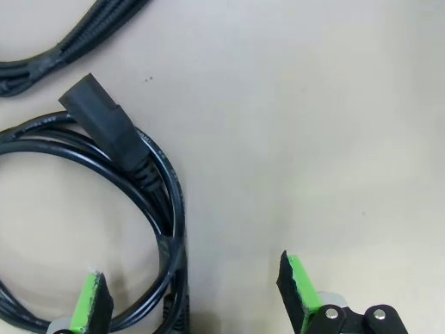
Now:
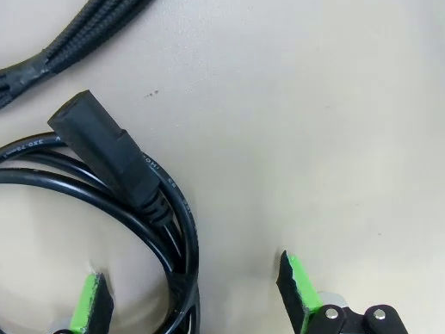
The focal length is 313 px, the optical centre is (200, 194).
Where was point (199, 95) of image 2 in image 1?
[187, 81]
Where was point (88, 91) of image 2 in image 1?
[90, 74]
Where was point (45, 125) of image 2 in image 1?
[57, 104]
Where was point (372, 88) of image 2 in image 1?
[349, 72]
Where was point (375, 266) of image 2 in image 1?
[362, 246]
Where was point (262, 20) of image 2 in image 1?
[243, 15]
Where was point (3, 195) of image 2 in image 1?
[21, 167]
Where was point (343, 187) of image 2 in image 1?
[324, 165]
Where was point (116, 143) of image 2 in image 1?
[111, 115]
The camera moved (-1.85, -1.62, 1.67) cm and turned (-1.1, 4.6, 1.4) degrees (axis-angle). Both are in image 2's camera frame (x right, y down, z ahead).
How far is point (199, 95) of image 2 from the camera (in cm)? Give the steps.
Match in image 1: (187, 81)
Lens distortion: too large to triangulate
Depth by eye ~ 12.5 cm
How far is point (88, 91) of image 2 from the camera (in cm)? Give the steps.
Match in image 1: (90, 74)
Lens distortion: too large to triangulate
Depth by eye ~ 9.6 cm
